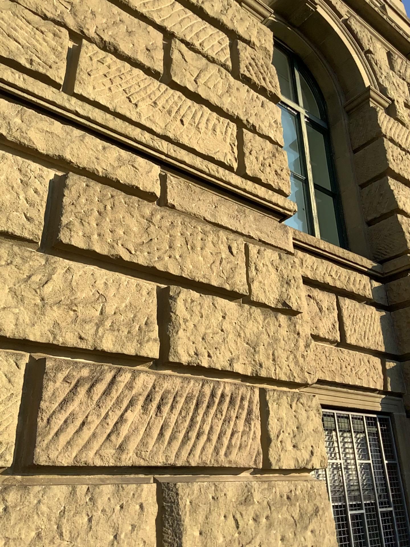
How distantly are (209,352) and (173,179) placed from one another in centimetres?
114

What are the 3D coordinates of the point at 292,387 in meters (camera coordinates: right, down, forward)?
(0.59, 0.79, 3.04)

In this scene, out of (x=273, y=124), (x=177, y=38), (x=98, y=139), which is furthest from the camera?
(x=273, y=124)

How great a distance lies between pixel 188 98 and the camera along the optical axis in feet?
10.8

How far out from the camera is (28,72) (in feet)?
8.23

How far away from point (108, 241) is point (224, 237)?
33.7 inches

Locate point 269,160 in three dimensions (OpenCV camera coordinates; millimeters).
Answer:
(521, -863, 3648)

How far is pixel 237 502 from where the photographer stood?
89.1 inches

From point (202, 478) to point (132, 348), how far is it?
2.36 feet

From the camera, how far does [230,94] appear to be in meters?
3.68

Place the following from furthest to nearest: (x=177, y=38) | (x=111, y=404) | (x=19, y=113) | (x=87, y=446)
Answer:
1. (x=177, y=38)
2. (x=19, y=113)
3. (x=111, y=404)
4. (x=87, y=446)

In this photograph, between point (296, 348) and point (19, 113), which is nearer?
point (19, 113)

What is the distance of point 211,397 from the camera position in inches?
94.6

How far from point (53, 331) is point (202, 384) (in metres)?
0.84

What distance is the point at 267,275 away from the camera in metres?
3.10

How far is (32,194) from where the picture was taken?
2.28 metres

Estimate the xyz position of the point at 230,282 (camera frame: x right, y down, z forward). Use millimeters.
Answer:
(167, 90, 2859)

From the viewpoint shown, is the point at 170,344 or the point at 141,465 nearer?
the point at 141,465

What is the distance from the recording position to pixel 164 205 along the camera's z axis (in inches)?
109

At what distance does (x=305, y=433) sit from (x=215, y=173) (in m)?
1.81

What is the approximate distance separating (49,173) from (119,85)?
2.95 feet

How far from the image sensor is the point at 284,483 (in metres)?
2.49
